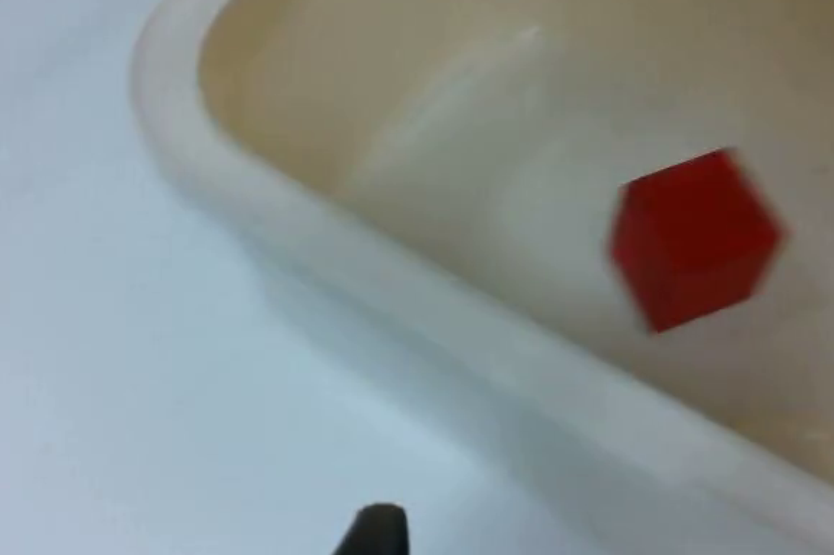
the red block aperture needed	2.8 inches.
